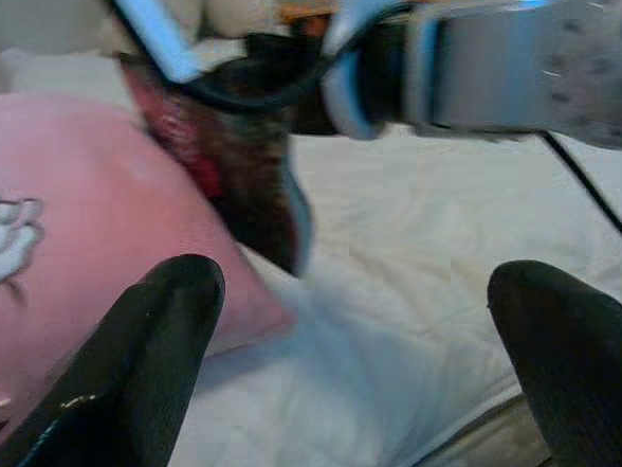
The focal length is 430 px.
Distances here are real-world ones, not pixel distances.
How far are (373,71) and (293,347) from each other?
216mm

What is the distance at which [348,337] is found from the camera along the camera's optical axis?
1.120 ft

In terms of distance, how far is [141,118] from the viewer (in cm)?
37.9

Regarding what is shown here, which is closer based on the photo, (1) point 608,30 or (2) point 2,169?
(1) point 608,30

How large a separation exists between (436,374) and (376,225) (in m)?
0.161

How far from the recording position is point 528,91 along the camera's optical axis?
0.154 metres

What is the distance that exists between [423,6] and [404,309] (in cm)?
22.9

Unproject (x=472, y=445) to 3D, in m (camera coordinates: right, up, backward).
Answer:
(0.123, -0.162, -0.322)

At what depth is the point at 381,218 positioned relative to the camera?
0.440 m

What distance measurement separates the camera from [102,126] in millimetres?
352

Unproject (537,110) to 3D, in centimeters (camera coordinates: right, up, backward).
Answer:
(8.3, 4.5, -15.6)

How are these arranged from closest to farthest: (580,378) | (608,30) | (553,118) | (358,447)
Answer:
(580,378) < (608,30) < (553,118) < (358,447)

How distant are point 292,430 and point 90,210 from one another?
191mm

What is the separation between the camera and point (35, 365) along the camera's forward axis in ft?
0.704

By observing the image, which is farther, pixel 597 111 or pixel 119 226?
pixel 119 226

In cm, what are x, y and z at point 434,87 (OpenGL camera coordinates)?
(5.0, 6.0, -17.5)

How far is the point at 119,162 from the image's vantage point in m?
0.315

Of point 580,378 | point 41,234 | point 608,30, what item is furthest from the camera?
point 41,234

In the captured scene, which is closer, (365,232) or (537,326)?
(537,326)

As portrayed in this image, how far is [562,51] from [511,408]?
293 millimetres

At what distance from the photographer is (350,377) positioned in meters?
0.315

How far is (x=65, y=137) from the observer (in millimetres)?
328

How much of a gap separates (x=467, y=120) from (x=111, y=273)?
198 millimetres
